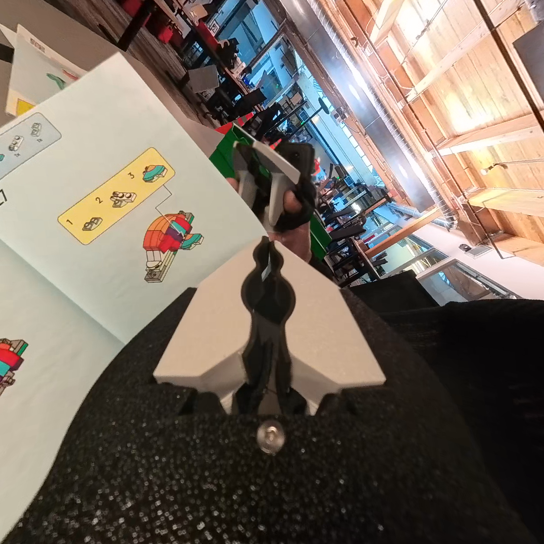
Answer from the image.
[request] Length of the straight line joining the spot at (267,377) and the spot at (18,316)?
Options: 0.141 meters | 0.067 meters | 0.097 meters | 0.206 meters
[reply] 0.206 meters
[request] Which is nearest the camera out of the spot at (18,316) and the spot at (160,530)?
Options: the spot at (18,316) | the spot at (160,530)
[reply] the spot at (160,530)
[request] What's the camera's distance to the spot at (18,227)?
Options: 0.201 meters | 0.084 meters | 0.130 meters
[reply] 0.130 meters
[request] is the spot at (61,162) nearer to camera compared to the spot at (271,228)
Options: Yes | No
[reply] Yes
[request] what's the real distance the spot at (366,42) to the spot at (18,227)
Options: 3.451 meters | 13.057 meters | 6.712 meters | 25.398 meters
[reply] 6.712 meters
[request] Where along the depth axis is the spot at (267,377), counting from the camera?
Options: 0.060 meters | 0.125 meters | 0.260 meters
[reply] 0.260 meters
